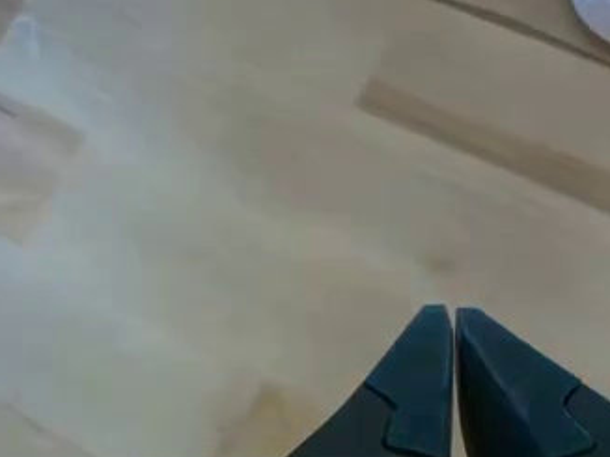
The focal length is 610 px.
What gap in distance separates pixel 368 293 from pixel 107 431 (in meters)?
0.091

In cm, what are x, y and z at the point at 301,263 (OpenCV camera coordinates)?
(0.0, 1.1, 19.1)

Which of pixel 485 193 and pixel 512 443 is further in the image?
pixel 485 193

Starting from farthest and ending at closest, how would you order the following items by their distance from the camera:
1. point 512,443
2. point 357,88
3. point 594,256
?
point 357,88 > point 594,256 > point 512,443

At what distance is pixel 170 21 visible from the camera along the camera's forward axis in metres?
0.222

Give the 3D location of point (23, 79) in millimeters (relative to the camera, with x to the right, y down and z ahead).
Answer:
(-97, -53, 233)

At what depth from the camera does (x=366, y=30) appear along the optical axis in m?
0.201

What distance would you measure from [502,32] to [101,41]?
139mm

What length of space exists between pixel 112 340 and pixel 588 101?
0.546 ft

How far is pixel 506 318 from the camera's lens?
6.72 inches

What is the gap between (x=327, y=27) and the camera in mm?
205

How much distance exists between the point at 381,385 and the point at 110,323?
148 mm

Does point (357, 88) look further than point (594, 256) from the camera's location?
Yes

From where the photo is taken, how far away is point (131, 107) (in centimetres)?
21.9

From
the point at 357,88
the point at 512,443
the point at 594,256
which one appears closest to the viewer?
the point at 512,443

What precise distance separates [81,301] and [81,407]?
0.033 meters

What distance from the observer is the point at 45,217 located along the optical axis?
0.219 metres

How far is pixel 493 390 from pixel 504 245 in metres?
0.109

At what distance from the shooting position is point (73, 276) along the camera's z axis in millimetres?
211

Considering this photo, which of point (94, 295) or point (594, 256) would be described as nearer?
point (594, 256)

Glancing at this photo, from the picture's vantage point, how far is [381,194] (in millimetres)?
188

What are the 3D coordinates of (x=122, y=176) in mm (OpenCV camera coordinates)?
(-59, -17, 214)

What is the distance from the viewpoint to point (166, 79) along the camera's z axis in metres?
0.218
